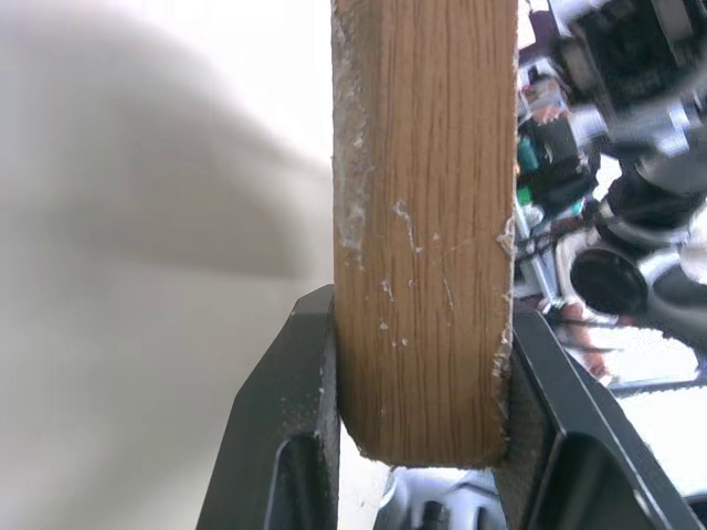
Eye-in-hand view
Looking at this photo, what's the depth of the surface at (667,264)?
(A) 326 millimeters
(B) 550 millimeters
(A)
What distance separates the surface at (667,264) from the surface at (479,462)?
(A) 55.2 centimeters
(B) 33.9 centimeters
(B)
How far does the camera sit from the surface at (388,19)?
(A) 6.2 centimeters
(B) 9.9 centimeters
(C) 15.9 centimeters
(A)
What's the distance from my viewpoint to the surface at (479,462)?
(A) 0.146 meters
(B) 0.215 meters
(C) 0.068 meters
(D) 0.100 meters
(C)
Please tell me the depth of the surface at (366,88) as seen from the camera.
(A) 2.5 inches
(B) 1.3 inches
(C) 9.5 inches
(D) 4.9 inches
(A)
